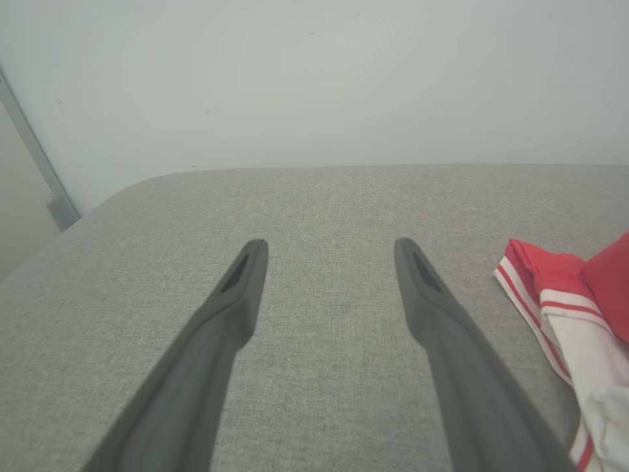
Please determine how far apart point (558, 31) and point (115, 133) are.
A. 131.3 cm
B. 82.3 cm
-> B.
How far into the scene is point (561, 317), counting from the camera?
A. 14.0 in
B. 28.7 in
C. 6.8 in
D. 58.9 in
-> C.
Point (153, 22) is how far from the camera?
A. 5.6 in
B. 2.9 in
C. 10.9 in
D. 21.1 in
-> D.
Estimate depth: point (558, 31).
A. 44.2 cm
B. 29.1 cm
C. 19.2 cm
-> A.
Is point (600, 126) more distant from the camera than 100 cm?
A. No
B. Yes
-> A.
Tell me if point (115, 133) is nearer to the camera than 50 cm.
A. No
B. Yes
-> A.
